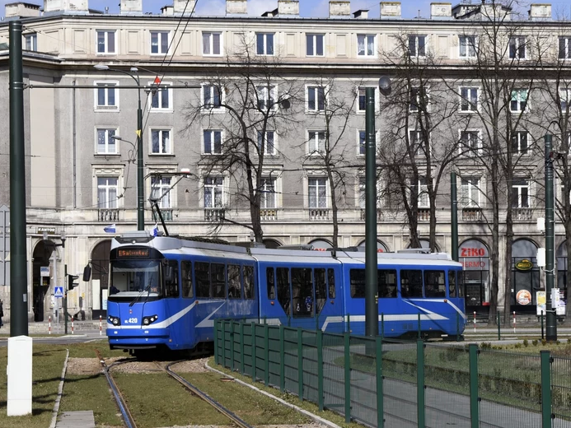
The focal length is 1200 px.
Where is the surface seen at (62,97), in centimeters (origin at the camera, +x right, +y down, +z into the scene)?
(-1299, -678, 6969)

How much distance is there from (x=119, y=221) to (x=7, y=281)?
138 ft

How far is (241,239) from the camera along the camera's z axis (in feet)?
231

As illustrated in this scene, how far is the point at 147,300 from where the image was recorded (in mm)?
30438

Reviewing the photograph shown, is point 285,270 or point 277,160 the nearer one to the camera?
point 285,270

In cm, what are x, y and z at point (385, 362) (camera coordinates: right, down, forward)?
(121, 180, 1466)

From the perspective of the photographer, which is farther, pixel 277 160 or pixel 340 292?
pixel 277 160

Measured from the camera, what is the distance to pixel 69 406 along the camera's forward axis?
18.9 m

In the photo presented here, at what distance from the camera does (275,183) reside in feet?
233

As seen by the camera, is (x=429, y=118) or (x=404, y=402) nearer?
(x=404, y=402)

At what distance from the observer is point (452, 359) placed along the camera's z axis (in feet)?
40.7

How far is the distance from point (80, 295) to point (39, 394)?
47.8 m

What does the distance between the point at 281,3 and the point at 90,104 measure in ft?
42.9

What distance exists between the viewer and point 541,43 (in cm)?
6632

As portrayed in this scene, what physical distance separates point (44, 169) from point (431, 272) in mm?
33008

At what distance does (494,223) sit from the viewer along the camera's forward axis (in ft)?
195

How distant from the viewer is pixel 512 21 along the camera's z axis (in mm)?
57730

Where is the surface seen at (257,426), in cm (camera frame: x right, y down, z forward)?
(-38, 288, 1629)

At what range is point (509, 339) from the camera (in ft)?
139

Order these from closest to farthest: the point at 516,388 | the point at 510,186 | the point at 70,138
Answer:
1. the point at 516,388
2. the point at 510,186
3. the point at 70,138

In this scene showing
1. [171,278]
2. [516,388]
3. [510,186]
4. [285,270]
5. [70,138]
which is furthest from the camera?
[70,138]

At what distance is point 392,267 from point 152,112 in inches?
1290

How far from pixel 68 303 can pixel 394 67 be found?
897 inches
